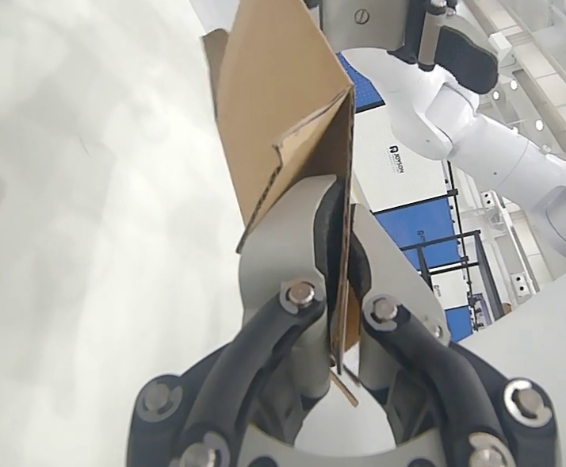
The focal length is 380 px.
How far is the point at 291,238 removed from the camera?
102mm

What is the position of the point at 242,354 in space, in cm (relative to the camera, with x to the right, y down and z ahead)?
(-0.8, 2.4, 8.0)

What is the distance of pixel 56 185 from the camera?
12.07 inches

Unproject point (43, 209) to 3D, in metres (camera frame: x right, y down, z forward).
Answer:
(-0.170, -0.017, 0.293)

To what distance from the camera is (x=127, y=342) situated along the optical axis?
0.340 metres

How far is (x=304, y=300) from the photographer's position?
0.087 m

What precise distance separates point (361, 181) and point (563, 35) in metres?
3.595

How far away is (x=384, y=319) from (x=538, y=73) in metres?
6.413

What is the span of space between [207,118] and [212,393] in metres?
0.520

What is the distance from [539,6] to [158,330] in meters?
6.594

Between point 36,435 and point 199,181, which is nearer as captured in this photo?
point 36,435

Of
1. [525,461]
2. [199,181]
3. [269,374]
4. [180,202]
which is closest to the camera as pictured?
[525,461]

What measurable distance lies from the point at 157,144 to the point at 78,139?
0.105 metres

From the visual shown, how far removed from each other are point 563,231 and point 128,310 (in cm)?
56.7

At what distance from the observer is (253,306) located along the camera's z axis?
9.9 cm

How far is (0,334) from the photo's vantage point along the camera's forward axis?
0.821 ft

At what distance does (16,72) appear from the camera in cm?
28.9

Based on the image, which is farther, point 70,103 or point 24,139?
point 70,103

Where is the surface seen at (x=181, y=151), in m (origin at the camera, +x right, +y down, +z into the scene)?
(-0.120, -0.099, 0.474)

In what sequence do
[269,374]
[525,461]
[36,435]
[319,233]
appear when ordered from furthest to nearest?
[36,435]
[319,233]
[269,374]
[525,461]

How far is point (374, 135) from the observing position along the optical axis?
12.156ft

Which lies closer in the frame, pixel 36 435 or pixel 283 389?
pixel 283 389

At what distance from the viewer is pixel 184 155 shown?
18.82 inches
